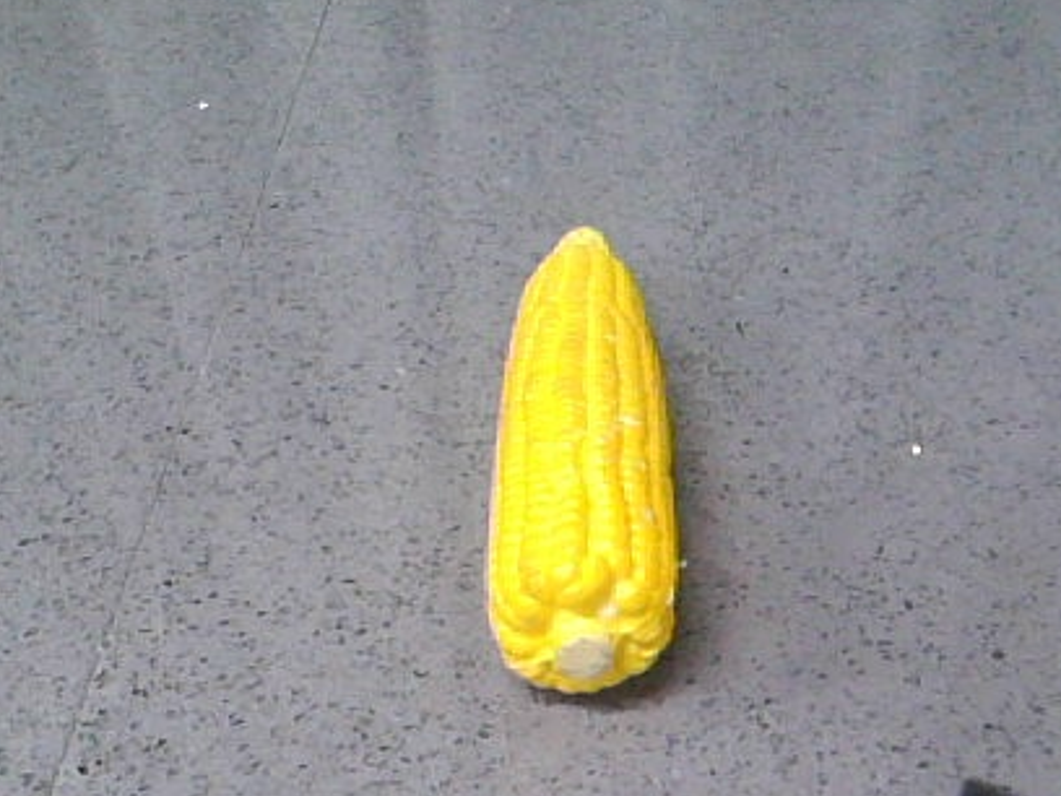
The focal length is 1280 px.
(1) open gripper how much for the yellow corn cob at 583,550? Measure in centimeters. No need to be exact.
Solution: about 4 centimeters
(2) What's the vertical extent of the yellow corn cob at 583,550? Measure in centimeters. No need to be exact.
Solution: about 5 centimeters
